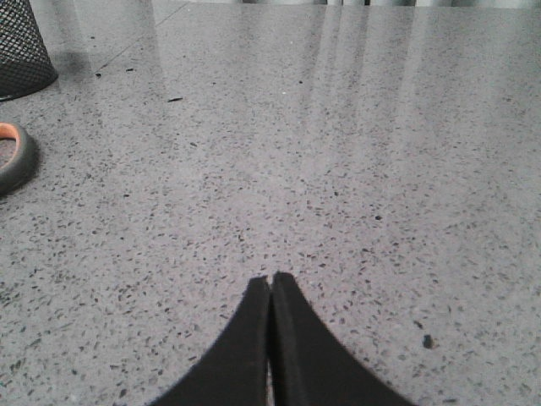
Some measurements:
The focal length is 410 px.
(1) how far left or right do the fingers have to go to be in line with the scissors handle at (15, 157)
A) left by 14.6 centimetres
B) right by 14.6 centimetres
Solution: A
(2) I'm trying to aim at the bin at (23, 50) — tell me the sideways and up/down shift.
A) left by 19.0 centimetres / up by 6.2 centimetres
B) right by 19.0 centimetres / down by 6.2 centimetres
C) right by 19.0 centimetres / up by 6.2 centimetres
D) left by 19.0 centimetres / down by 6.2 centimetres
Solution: A
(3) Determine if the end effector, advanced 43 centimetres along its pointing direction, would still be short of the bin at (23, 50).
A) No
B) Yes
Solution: A
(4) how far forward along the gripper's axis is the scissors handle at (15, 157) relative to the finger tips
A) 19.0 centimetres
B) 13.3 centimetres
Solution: B
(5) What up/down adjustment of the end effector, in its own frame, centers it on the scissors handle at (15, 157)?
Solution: Up by 0.7 centimetres
